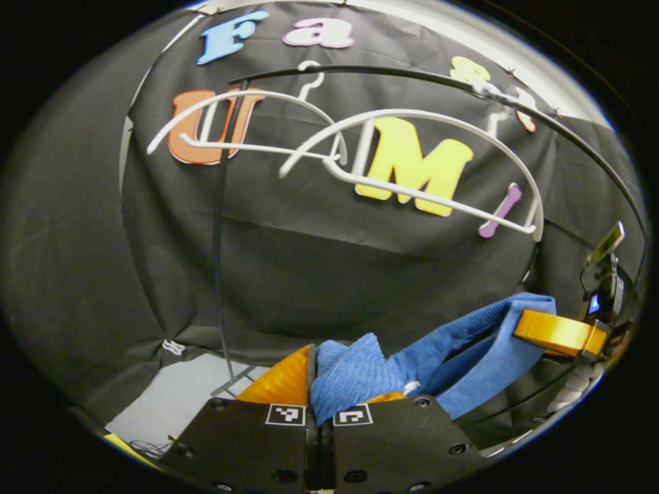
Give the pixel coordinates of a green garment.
not in view
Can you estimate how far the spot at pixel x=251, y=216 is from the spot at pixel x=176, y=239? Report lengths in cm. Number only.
30.7
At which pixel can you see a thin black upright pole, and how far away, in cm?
x=217, y=234, 42.2 cm
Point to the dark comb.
dark comb not found
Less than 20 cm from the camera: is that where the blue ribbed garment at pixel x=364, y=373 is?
yes
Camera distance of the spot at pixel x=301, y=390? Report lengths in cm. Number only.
8.0
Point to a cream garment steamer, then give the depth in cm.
can't see any cream garment steamer
